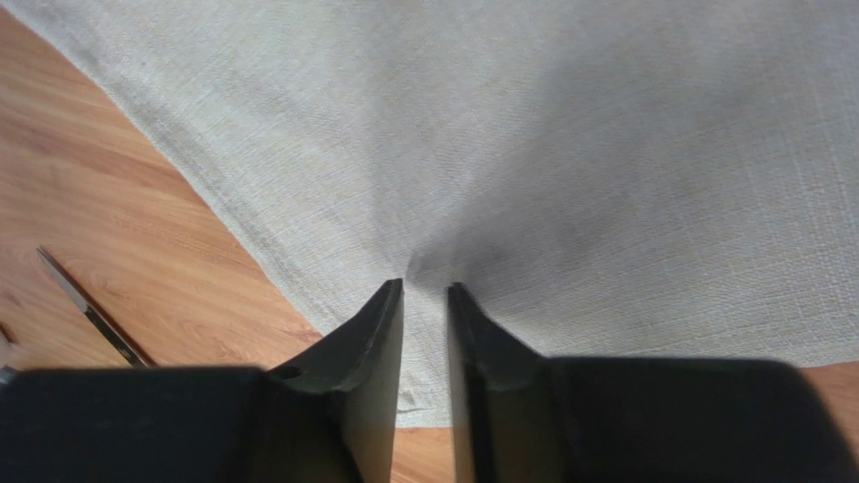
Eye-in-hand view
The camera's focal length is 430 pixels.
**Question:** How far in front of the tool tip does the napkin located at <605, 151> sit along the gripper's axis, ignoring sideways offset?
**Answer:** 1 cm along the approach axis.

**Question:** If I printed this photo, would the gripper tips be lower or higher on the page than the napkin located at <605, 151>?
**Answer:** The gripper tips are lower in the photo.

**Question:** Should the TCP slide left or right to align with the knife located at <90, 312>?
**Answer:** It's left for the knife located at <90, 312>.

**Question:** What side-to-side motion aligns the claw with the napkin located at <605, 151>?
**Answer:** Estimate: 5 cm to the right.

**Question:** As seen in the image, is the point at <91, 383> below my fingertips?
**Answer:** Yes.

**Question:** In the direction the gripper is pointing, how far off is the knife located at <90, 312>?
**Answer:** Around 5 cm to go.

